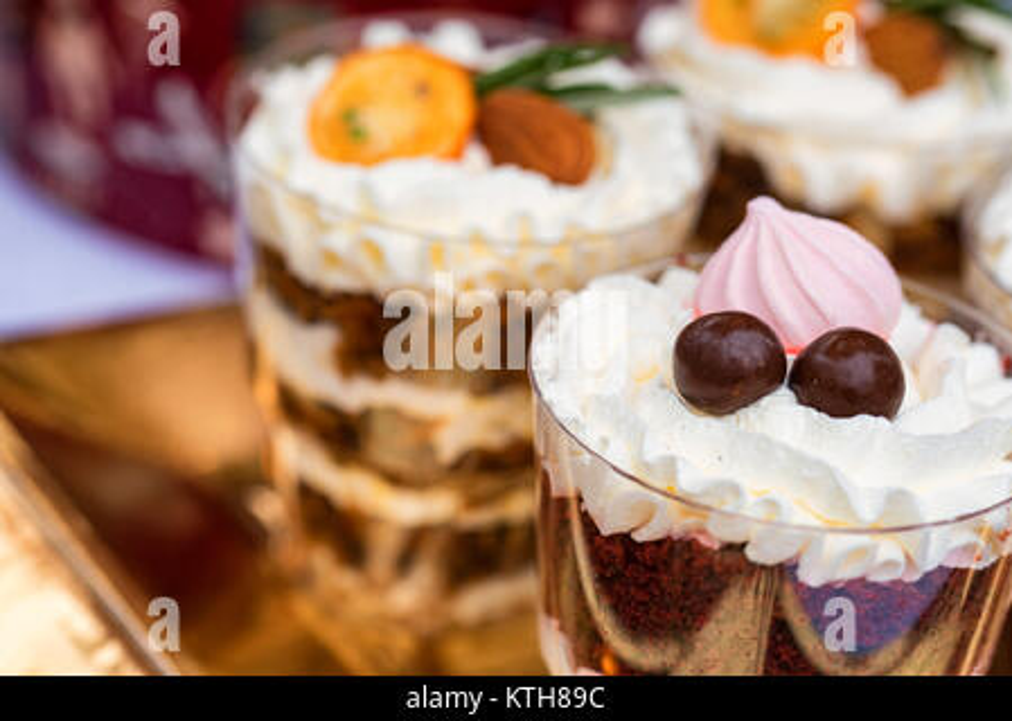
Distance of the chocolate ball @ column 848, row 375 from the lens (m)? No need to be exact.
Roughly 0.24 meters
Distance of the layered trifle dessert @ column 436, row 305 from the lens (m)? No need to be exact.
Roughly 0.30 meters
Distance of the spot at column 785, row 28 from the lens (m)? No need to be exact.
Roughly 0.35 meters
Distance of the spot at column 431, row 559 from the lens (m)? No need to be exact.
Roughly 0.33 meters
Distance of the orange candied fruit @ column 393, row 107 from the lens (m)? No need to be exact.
Roughly 0.30 meters
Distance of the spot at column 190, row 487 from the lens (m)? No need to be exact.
Roughly 0.35 meters
